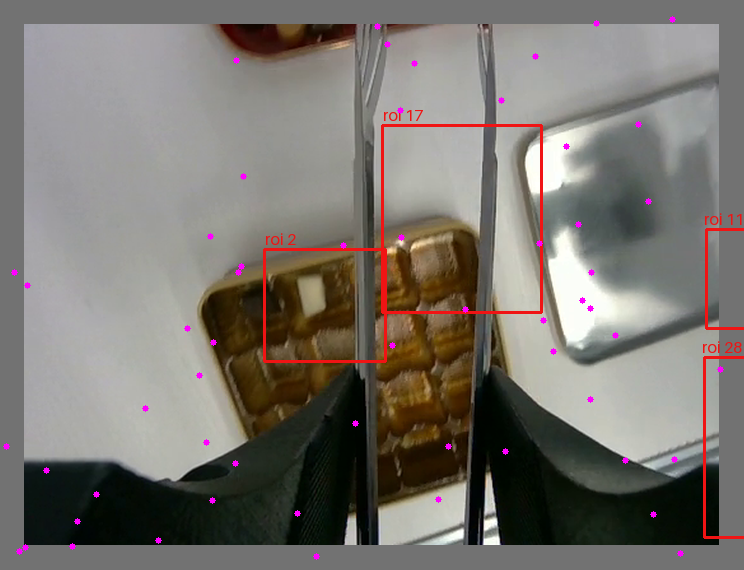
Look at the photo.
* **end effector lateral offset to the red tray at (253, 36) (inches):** left by 4.1
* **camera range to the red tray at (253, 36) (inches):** 11.9
